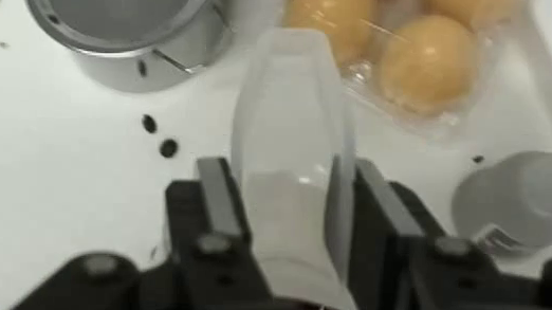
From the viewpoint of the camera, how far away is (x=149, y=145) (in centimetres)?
40.5

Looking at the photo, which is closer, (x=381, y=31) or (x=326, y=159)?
(x=326, y=159)

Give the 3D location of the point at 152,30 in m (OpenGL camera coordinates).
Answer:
(-0.056, 0.057, -0.348)

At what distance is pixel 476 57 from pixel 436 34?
0.020 metres

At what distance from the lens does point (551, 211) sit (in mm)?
328

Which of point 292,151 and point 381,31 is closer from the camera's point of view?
point 292,151

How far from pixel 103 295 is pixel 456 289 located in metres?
0.054

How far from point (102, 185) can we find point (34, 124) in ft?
0.173

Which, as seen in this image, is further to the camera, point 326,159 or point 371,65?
point 371,65

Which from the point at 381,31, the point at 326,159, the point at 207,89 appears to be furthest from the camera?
the point at 207,89

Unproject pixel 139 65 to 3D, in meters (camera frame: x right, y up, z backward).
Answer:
(-0.070, 0.046, -0.389)

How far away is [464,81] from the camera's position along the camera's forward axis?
0.355 m

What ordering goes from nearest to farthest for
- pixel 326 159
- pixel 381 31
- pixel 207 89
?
pixel 326 159, pixel 381 31, pixel 207 89

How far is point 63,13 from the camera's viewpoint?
351mm

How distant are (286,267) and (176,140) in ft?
0.821

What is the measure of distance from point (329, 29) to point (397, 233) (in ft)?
0.736

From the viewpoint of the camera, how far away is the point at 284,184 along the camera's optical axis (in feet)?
0.556

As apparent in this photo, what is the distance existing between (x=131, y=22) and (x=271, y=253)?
213mm

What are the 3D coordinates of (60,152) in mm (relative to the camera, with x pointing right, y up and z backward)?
(-115, 1, -405)

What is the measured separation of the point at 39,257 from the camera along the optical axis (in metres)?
0.393

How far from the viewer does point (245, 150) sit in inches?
6.84

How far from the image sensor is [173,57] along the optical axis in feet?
1.258

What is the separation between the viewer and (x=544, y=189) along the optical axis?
327 mm
